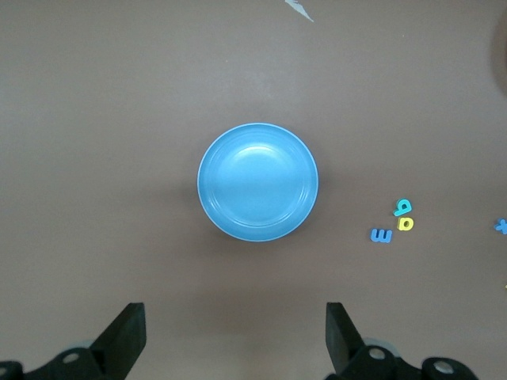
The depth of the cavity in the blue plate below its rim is 1.9 cm.
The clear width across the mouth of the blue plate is 18.5 cm.
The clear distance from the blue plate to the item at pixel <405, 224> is 16.0 cm.
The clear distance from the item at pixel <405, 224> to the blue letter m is 1.2 cm.
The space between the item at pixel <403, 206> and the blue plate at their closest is 14.6 cm.
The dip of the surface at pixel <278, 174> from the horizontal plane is 1 degree.
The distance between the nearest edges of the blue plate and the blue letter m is 12.2 cm.
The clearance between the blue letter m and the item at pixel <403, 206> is 2.7 cm.
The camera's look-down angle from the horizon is 79 degrees.
